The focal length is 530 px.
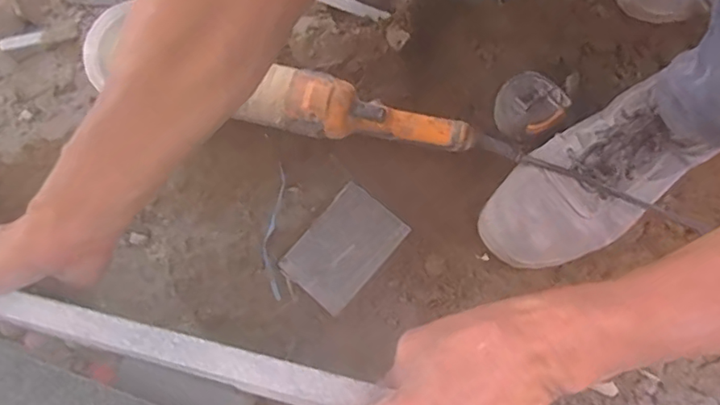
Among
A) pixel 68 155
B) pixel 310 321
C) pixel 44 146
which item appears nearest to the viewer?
pixel 68 155

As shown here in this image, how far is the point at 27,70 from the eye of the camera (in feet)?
2.125

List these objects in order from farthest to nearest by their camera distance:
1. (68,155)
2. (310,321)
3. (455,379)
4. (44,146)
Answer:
(44,146) → (310,321) → (68,155) → (455,379)

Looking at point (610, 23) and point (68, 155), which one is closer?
point (68, 155)

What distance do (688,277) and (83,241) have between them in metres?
0.385

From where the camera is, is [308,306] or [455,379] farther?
[308,306]

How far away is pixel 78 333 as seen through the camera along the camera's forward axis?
39.5 cm

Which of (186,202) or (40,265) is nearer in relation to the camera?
(40,265)

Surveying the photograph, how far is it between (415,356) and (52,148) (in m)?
0.528

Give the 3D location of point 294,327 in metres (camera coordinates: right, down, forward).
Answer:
(-0.068, 0.130, 0.545)

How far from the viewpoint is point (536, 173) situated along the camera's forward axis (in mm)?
518

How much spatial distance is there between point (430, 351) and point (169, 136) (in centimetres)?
21.4

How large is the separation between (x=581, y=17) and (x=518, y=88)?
0.154m

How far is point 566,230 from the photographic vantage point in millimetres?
514

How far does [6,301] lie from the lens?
40.0 centimetres

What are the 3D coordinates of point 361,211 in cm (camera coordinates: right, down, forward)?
(0.2, 1.0, 55.9)

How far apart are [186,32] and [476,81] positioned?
39.5 cm

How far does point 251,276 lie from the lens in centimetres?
56.8

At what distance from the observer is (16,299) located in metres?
0.395

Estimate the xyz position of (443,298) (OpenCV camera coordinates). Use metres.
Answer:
(0.087, 0.099, 0.546)

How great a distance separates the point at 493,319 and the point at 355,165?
1.053 feet

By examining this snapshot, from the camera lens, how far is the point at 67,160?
35.7 centimetres

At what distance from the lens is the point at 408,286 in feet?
1.817
